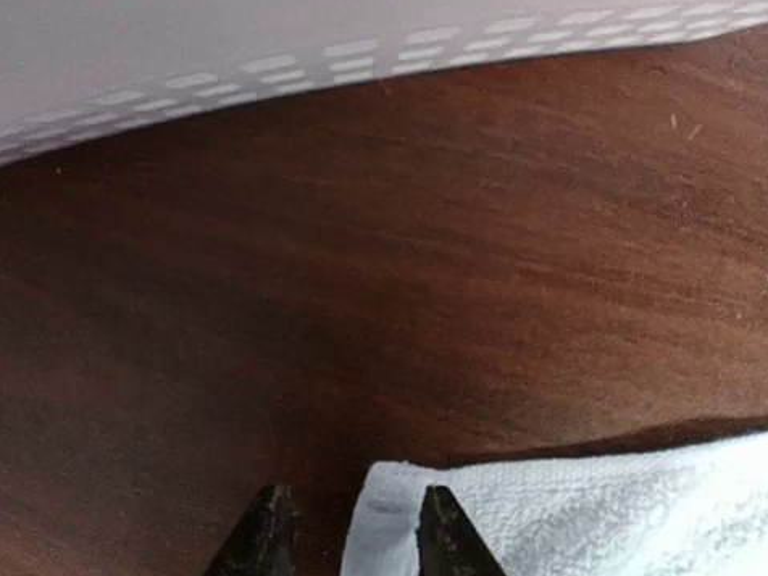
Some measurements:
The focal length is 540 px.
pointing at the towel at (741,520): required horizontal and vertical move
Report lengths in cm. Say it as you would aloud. right by ten centimetres / down by two centimetres
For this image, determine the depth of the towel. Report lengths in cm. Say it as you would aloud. ten centimetres
